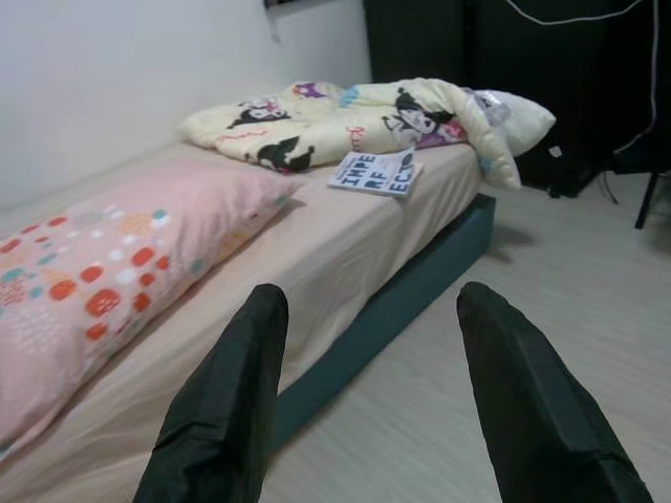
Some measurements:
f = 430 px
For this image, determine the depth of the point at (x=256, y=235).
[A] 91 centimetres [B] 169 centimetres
A

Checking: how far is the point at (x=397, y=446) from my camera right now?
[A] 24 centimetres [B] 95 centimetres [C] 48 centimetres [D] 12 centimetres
B

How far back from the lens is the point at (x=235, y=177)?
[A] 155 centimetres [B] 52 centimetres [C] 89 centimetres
C

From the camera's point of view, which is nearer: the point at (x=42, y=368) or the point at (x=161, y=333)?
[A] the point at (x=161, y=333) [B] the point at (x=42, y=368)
B

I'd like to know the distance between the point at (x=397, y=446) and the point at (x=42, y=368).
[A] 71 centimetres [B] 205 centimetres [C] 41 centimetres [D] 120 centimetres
A

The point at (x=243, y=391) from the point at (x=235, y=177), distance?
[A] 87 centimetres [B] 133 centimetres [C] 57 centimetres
A

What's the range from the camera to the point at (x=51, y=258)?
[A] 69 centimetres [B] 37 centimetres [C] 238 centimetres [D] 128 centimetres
A

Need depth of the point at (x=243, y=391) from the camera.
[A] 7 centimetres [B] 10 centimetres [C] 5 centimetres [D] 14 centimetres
A

